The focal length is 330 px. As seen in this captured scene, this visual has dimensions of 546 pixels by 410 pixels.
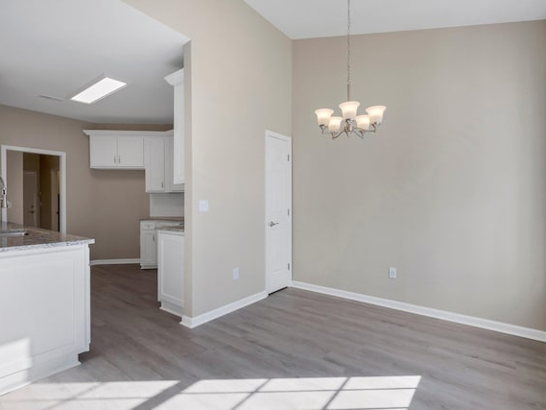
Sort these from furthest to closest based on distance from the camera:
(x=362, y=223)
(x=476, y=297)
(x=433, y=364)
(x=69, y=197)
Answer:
(x=69, y=197), (x=362, y=223), (x=476, y=297), (x=433, y=364)

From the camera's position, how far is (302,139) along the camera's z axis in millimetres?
4337

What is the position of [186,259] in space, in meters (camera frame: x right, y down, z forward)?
(-0.84, 0.53, 3.13)

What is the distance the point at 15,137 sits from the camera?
4.94 meters

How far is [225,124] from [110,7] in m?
1.38

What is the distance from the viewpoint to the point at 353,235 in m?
3.96

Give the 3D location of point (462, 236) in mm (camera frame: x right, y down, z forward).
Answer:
(1898, 319, 3333)

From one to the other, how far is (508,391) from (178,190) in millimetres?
4984

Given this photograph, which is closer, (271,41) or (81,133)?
(271,41)

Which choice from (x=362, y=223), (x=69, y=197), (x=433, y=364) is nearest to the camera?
(x=433, y=364)

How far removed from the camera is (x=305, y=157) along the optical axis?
4315mm

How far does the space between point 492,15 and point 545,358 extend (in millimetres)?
3010

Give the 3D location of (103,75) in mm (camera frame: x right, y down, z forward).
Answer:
(-2012, -1533, 3802)

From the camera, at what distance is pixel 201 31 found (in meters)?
3.09

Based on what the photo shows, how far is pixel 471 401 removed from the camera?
206 cm

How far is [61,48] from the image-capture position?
124 inches

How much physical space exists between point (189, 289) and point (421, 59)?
3.39 m

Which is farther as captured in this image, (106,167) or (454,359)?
(106,167)

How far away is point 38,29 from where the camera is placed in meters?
2.78

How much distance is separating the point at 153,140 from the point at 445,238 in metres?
4.89

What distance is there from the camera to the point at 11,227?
3373mm

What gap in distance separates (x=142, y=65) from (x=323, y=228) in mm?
2863

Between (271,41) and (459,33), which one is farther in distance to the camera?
(271,41)
